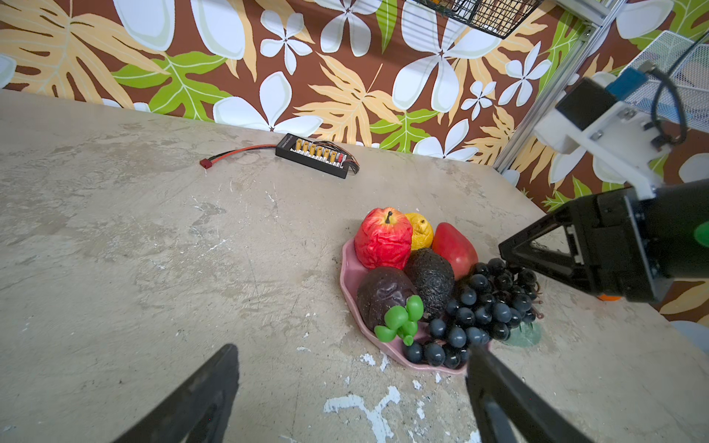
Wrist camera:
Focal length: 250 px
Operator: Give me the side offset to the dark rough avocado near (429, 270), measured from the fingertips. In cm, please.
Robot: Right by 8.4 cm
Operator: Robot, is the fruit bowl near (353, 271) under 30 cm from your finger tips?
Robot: Yes
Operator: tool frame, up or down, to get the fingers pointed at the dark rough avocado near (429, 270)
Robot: Down
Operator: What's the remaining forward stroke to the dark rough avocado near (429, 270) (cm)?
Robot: 15.6 cm
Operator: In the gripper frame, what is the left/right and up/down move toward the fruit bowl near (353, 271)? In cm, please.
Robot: Right by 0.1 cm, then down by 10.2 cm
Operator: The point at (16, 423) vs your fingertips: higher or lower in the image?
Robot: Lower
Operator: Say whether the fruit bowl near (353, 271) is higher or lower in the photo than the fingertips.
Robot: Higher
